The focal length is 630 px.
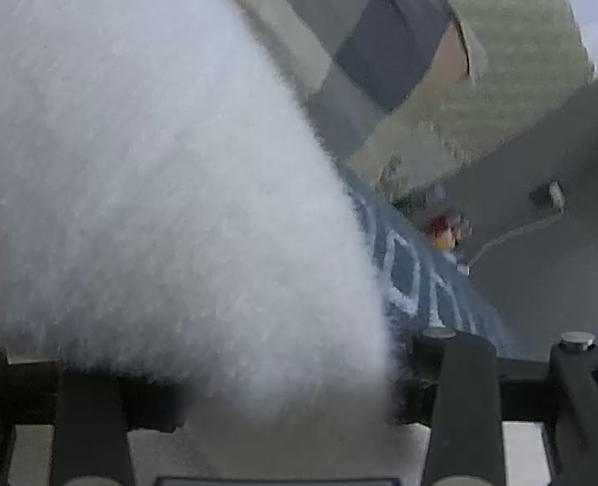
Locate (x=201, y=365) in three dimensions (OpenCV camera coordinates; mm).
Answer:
(-15, 19, 95)

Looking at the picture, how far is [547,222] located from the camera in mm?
1529

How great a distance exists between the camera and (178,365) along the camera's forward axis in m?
0.094

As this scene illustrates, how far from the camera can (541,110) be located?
1282 millimetres

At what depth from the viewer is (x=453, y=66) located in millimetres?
1036

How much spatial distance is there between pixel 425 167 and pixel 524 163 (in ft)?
0.951

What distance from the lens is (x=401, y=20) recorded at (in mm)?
900

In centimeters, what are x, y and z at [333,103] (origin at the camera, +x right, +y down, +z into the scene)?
(5.0, -20.3, 90.1)

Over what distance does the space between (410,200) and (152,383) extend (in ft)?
4.246

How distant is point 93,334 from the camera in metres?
0.093

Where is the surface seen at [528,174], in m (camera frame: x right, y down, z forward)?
(0.561, -0.155, 1.462)

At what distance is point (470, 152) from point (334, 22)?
1.949ft

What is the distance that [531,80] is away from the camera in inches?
47.14

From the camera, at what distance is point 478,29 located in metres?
1.054

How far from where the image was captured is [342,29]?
84.4 centimetres
